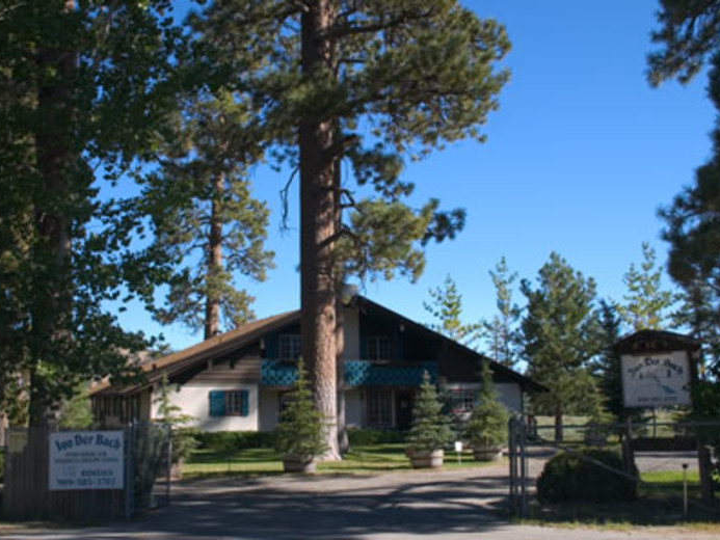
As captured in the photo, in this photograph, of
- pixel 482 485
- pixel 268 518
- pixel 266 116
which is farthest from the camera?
pixel 266 116

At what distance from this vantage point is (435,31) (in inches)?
919

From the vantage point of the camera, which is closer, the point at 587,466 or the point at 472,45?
the point at 587,466

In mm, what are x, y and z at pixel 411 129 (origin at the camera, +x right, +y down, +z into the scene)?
(1626, -4412, 26947)

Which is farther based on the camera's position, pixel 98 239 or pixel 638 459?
pixel 638 459

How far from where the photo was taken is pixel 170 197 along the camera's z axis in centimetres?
1616

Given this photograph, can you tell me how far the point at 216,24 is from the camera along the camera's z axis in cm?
2543

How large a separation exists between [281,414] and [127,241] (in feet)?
30.5

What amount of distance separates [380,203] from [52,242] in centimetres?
1050

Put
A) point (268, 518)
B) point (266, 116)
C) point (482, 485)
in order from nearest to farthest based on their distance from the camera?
point (268, 518) → point (482, 485) → point (266, 116)

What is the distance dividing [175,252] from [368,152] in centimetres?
867

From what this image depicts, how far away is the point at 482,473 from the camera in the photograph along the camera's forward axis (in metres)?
23.2

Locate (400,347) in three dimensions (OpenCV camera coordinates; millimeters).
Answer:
(1936, 3704, 41144)

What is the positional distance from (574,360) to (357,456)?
69.0 ft

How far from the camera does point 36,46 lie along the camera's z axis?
16418mm

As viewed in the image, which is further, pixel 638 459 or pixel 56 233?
pixel 638 459

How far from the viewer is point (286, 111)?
75.7ft

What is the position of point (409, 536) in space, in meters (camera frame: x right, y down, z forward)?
(0.73, 3.93, 12.68)

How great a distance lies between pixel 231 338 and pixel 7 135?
2460 cm

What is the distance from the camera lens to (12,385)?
16.9 metres

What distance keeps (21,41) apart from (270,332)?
23161 mm

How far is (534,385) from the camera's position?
4166 centimetres

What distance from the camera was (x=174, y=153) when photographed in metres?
25.0
